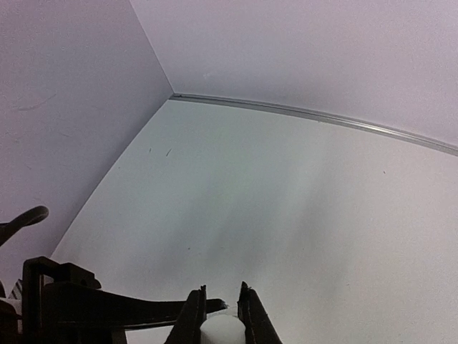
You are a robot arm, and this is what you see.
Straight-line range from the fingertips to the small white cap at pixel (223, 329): 26 millimetres.
